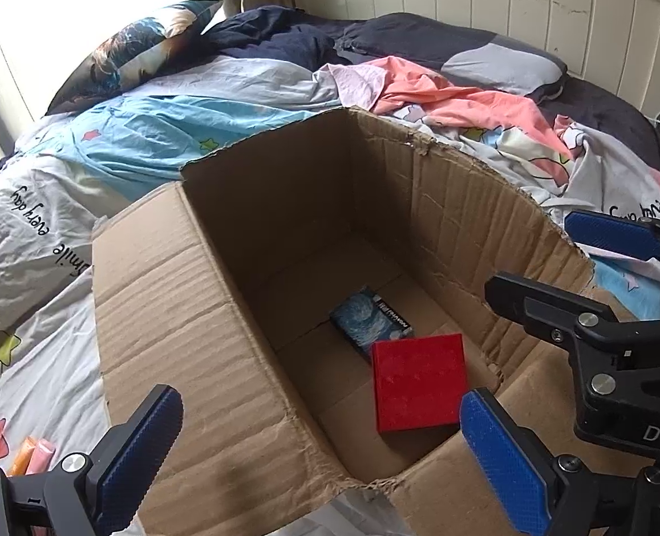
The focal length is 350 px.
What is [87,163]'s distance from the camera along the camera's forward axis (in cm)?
42.8

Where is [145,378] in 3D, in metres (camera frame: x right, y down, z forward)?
(-0.084, 0.049, 0.138)

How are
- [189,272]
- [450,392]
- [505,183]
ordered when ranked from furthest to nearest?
[450,392] > [505,183] > [189,272]

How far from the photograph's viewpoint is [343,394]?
27.7 cm

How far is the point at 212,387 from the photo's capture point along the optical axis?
0.132 metres

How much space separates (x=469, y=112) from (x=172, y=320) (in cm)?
51.4

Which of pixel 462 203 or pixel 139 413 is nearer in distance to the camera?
pixel 139 413

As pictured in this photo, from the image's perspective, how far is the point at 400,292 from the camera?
33.6 centimetres

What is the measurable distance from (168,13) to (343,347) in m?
0.718

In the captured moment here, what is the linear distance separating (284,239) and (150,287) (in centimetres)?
18.7

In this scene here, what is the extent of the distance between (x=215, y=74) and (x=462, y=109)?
441 mm

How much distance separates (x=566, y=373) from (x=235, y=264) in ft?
0.946

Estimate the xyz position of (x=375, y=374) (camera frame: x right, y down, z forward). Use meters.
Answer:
(0.033, 0.076, 0.242)

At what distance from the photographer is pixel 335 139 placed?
30.2 centimetres

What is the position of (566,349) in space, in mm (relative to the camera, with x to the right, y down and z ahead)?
(77, 25, 92)

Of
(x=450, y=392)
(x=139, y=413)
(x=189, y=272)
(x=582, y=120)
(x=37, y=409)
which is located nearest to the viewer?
(x=139, y=413)

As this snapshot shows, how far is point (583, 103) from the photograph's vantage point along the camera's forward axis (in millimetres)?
619

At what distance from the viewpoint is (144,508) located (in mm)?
100

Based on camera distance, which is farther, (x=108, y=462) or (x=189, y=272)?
(x=189, y=272)

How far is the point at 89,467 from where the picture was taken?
2.40 inches

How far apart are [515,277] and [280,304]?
252 mm

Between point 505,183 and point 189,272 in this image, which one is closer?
point 189,272

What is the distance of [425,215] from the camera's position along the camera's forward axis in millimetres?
287
